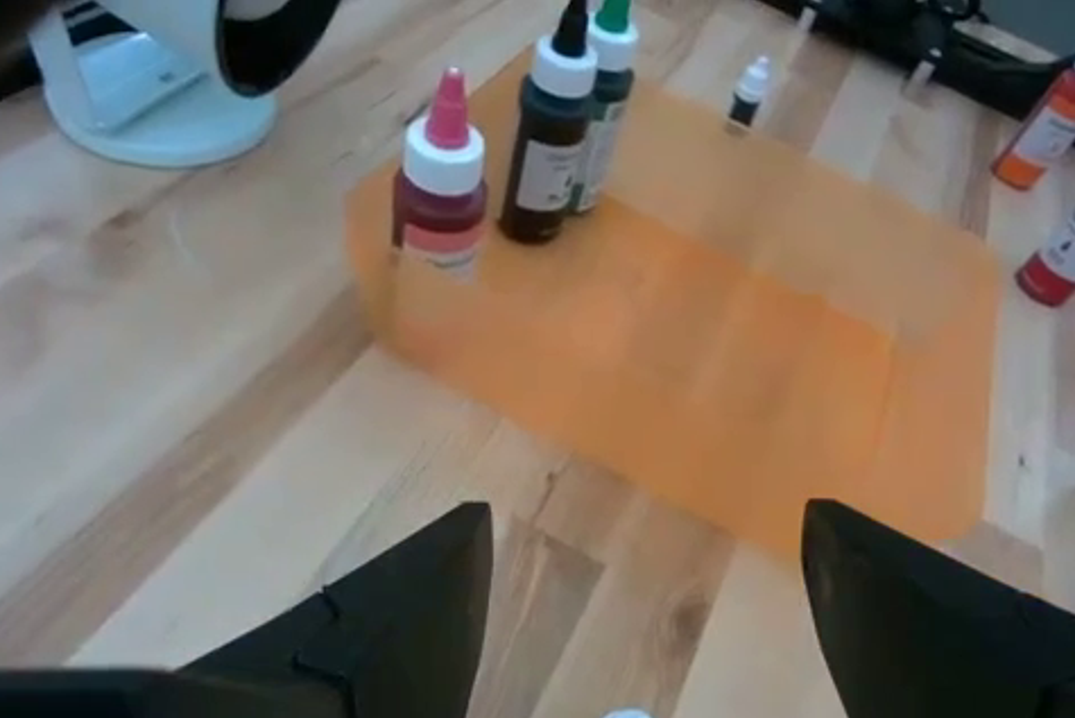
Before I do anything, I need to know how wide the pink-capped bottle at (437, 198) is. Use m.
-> 0.028 m
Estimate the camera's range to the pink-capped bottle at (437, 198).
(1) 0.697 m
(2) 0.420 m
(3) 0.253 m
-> 3
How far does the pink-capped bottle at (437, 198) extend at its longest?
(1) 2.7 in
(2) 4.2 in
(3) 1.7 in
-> 1
